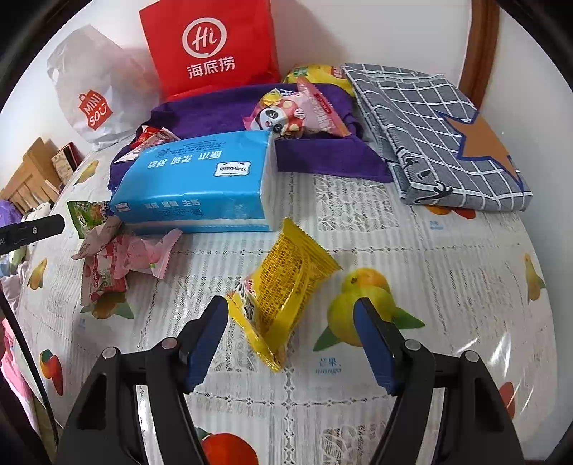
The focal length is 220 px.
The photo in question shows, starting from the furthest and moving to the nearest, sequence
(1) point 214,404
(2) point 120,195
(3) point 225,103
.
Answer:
(3) point 225,103
(2) point 120,195
(1) point 214,404

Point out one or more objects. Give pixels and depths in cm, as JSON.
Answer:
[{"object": "yellow snack packet", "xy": [282, 286], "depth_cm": 13.7}, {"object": "folded grey checked cloth", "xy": [436, 136], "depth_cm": 23.9}, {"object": "fruit-print tablecloth", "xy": [447, 258], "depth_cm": 17.0}]

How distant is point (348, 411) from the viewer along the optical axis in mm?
114

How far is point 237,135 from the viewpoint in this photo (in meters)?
0.180

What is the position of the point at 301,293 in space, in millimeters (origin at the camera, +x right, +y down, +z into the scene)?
(7, 32, 138)

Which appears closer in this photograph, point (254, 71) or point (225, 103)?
point (254, 71)

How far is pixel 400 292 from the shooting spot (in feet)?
0.521

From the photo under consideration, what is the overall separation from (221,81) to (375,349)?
438 mm

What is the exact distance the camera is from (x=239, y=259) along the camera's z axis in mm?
182

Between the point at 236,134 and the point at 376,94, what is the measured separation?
20.4cm

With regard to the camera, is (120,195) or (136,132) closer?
(120,195)

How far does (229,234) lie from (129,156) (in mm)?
166

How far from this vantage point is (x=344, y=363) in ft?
0.433

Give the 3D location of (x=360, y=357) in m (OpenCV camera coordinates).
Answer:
(0.048, 0.079, 0.134)

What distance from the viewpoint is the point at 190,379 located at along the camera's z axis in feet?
0.201

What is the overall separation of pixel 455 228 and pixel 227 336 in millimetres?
241

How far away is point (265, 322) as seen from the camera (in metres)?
0.130

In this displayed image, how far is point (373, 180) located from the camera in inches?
8.81
